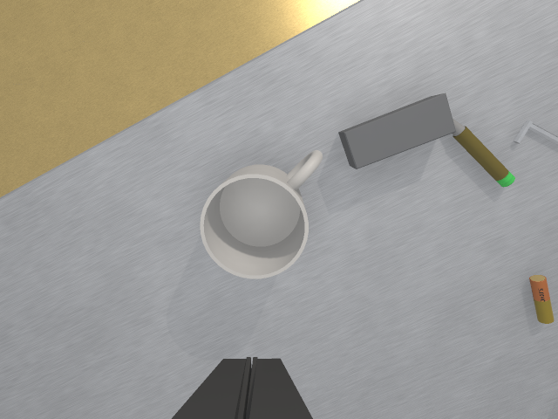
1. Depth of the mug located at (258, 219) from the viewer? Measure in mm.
354 mm.
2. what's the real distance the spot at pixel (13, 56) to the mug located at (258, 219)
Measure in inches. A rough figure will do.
53 in.
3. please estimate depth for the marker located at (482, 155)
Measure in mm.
329 mm.
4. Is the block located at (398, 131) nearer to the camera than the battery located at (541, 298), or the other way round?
The block.
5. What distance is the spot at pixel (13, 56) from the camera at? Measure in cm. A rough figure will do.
120 cm.
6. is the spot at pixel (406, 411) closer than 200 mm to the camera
No.
